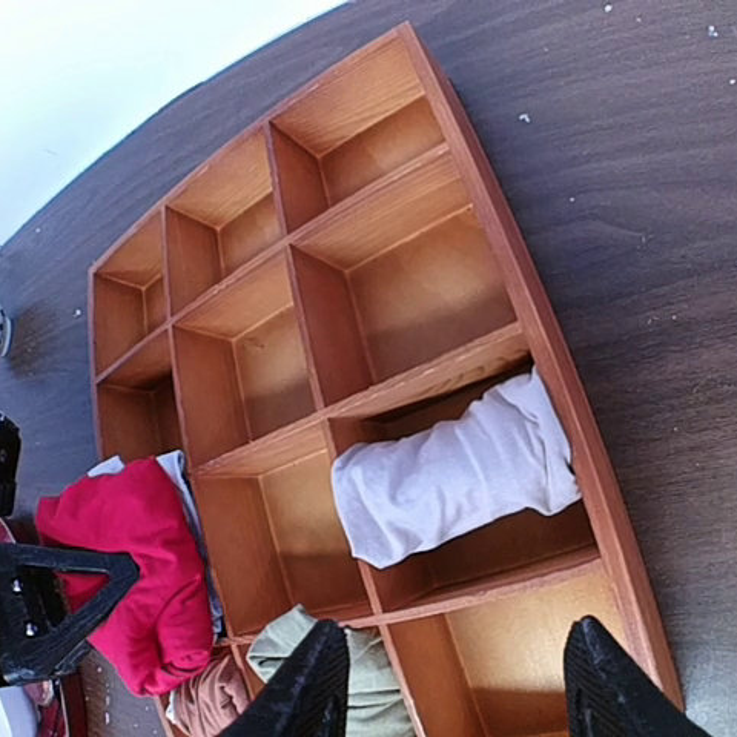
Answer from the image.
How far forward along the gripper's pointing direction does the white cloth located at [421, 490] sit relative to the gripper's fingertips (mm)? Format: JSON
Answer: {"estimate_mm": 83}
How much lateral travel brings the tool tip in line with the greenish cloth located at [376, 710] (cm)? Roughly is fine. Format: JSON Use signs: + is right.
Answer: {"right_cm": -3}
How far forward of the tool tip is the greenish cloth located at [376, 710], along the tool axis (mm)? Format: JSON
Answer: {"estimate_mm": 54}
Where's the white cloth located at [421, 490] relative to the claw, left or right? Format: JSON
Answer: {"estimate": "left"}
